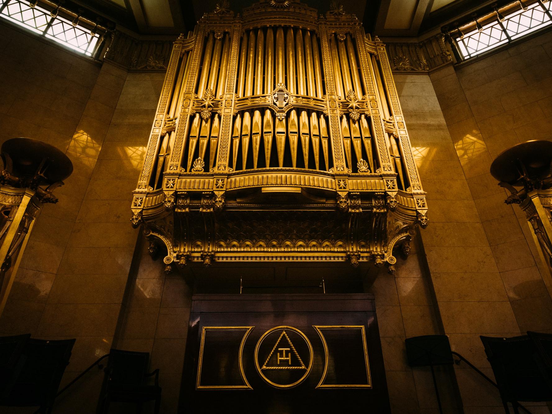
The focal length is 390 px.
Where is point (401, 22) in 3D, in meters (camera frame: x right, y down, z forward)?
(3.23, -4.76, 10.07)

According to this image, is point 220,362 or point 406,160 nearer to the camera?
point 220,362

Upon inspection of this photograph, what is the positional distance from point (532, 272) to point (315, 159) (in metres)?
4.01

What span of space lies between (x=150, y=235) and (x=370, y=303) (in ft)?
11.1

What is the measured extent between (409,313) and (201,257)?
3.46 metres

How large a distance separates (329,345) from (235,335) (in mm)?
1257

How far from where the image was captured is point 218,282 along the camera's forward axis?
258 inches

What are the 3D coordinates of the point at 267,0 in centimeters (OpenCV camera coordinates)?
(-19, -458, 870)

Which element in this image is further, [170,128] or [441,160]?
[441,160]

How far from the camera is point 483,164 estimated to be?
7661mm

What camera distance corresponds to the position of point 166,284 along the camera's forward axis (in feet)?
21.9

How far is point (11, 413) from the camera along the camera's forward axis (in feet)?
17.6

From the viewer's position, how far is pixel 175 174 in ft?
18.5

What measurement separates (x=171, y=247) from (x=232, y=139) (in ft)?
6.35

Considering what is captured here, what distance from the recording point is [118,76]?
364 inches

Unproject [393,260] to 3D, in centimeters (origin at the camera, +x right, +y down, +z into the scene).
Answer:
(170, 77, 565)

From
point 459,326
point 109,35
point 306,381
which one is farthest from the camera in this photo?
point 109,35

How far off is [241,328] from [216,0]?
8.60m

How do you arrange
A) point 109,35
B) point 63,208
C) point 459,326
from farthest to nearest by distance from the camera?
point 109,35, point 63,208, point 459,326

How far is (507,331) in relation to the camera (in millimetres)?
5972

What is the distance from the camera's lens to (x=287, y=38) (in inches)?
314

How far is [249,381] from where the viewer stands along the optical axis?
16.2 ft

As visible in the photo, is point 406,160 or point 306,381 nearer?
point 306,381
